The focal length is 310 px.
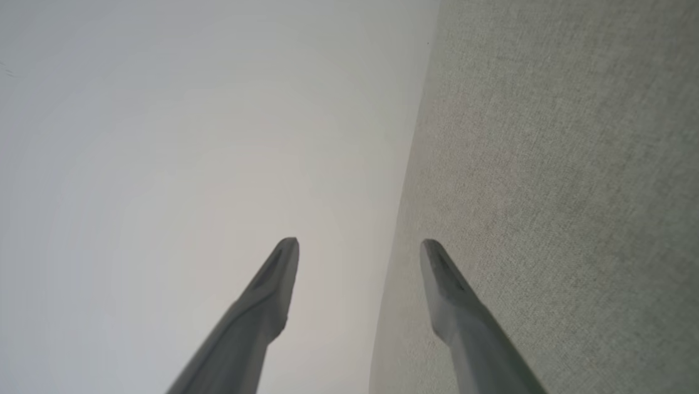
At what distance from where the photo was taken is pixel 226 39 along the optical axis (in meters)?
0.492

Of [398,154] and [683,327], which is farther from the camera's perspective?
[398,154]

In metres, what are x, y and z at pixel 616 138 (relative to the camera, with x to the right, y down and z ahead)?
(0.110, -0.024, 0.122)

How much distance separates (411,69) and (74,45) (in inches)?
21.00

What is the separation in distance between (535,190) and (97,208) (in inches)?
28.13

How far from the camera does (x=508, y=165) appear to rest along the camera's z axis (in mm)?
190

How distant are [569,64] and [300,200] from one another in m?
0.536

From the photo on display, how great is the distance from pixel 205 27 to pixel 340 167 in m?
0.323

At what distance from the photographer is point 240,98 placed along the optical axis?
0.534 m

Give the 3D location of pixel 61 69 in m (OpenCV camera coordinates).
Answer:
(-0.456, -0.201, 0.473)

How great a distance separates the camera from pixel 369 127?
569 millimetres

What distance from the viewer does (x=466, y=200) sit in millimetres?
247

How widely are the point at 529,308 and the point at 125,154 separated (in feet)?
2.113

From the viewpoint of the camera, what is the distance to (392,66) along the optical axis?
0.518 meters

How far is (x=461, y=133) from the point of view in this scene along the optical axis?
253mm

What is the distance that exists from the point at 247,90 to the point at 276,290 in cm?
51.1

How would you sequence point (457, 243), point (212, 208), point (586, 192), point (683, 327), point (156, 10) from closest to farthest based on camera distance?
point (683, 327), point (586, 192), point (457, 243), point (156, 10), point (212, 208)

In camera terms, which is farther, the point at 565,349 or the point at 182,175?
the point at 182,175

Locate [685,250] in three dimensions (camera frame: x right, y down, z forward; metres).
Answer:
(0.116, 0.018, 0.099)

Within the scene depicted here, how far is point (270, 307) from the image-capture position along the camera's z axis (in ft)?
0.281

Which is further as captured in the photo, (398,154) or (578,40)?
(398,154)

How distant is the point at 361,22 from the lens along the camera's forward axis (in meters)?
0.487

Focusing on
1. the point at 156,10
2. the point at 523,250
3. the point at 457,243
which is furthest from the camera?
the point at 156,10
